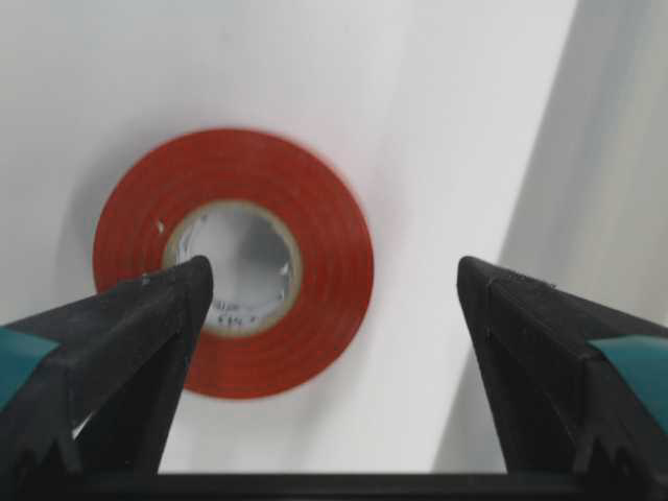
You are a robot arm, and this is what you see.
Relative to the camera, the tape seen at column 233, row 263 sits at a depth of 190 millimeters.
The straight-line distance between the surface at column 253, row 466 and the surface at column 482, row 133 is 119 millimeters.
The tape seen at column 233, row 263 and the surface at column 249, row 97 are 47 millimeters apart.
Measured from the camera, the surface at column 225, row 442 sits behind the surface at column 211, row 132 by 37 millimeters.
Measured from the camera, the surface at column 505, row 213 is 187 millimeters away.
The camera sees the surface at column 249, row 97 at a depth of 183 millimeters.
